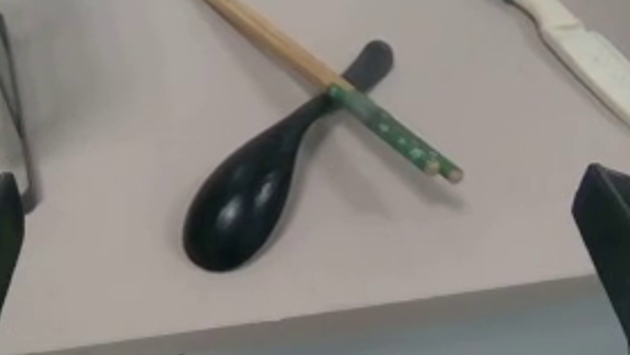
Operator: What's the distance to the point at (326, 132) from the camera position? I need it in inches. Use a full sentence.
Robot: The estimated depth of the point at (326, 132) from the camera is 14.5 inches.
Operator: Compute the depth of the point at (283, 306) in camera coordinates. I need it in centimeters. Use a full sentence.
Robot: The point at (283, 306) sits 29.6 centimeters from the camera.
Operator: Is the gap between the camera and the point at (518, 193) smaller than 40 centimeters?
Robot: Yes.
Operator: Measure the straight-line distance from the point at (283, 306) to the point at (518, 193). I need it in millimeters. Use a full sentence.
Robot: Measured in 3D, the distance from the point at (283, 306) to the point at (518, 193) is 124 millimeters.
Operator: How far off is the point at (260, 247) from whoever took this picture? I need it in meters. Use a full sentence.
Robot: Along the camera's viewing axis, the point at (260, 247) is 0.306 meters out.
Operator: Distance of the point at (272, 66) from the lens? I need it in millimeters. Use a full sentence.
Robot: In this image, the depth of the point at (272, 66) is roughly 408 millimeters.
